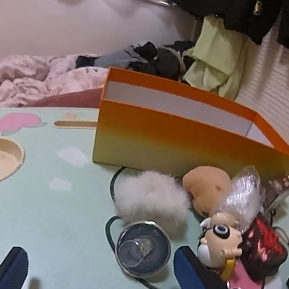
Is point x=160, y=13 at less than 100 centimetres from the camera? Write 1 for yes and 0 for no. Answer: 0
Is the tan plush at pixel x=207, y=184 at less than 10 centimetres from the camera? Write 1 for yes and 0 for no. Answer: 0
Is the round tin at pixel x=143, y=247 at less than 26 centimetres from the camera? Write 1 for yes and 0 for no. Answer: 1
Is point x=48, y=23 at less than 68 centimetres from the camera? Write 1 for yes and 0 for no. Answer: 0
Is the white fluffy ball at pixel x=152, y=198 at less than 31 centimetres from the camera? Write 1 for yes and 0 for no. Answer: 1
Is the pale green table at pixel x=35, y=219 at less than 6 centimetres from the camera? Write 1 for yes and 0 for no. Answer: 0
